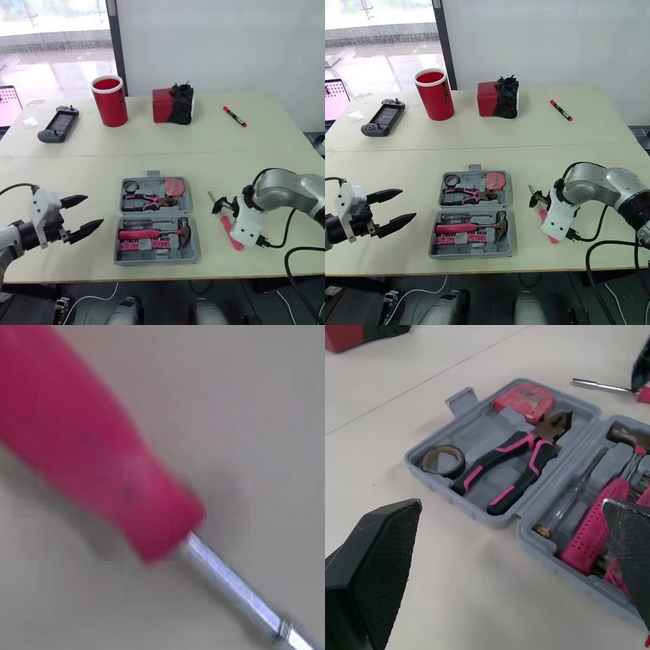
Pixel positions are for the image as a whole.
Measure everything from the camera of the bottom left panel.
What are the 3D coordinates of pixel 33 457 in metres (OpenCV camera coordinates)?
(-0.025, -0.006, 0.099)

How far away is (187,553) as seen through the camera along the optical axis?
0.413 feet

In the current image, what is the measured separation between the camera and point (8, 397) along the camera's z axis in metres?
0.091

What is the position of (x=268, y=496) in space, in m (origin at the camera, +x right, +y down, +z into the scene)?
(0.025, 0.002, 0.126)

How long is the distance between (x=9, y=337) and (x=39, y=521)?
41 mm

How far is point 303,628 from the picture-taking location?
14.8cm

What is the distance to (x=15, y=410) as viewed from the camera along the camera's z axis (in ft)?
0.303

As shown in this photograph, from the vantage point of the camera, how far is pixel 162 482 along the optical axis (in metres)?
0.112

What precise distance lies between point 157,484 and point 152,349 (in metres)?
0.029

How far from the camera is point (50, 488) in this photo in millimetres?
106

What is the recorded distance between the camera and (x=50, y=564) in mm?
115

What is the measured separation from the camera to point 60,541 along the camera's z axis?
0.372 feet

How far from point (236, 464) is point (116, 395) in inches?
1.35

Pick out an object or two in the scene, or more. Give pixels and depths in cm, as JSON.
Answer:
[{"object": "pink screwdriver", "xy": [29, 389], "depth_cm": 9.1}]

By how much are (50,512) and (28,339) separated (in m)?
0.038
